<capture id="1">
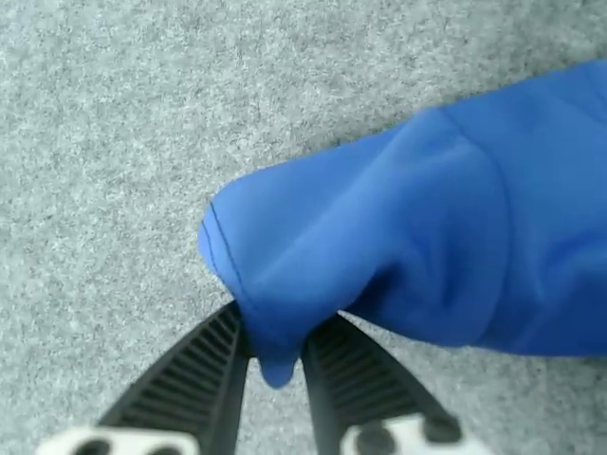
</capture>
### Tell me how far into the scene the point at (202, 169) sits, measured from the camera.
216 mm

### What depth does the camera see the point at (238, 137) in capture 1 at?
211 mm

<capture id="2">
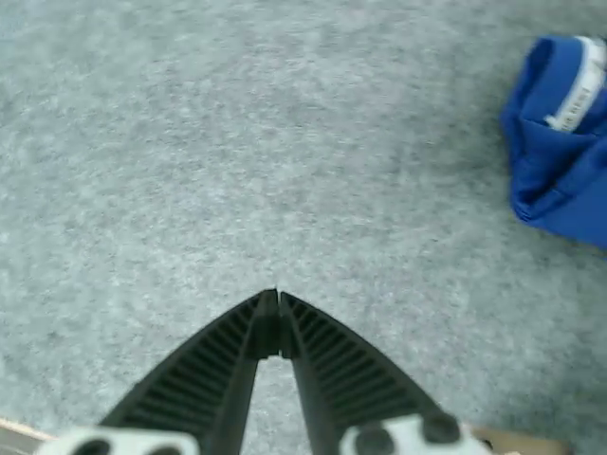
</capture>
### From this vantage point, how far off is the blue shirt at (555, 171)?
213 mm

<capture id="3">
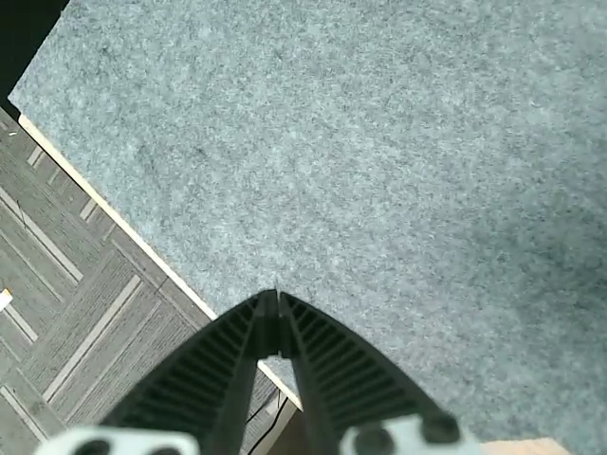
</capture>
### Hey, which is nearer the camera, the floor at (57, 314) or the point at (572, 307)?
the point at (572, 307)

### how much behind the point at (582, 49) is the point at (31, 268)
990 mm

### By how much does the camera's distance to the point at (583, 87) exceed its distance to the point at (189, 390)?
141 mm

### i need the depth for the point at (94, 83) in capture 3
316 mm

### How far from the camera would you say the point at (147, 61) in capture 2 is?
279 mm

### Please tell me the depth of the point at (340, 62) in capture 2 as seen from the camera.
254 mm

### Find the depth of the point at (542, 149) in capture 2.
208 mm

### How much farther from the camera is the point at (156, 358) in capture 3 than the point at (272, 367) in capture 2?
851 mm

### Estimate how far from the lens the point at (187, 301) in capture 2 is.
287 mm

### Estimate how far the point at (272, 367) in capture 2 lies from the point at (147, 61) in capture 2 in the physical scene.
215 mm

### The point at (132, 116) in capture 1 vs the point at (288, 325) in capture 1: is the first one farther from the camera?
yes

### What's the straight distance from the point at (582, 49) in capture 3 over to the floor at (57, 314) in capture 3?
1321 mm

